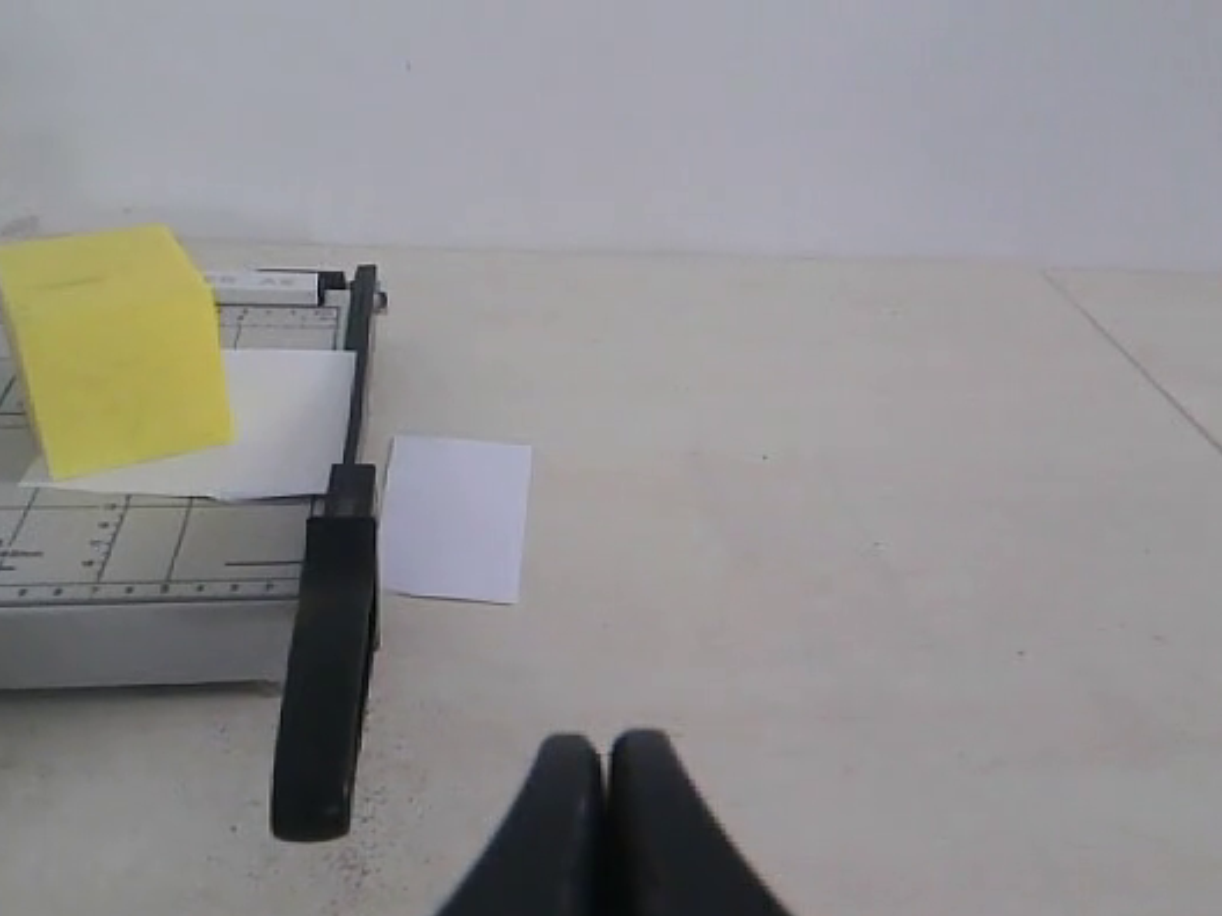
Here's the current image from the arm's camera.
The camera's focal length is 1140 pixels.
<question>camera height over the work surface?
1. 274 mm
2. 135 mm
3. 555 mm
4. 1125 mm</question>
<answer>1</answer>
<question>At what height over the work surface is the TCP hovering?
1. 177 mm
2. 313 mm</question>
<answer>1</answer>
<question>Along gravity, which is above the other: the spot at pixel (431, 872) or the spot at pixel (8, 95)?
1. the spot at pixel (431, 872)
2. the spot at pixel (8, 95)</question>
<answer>2</answer>
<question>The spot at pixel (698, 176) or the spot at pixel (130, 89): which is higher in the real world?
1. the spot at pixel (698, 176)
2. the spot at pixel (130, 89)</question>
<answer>2</answer>
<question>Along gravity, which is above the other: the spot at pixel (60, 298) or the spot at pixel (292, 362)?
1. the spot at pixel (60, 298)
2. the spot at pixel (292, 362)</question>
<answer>1</answer>
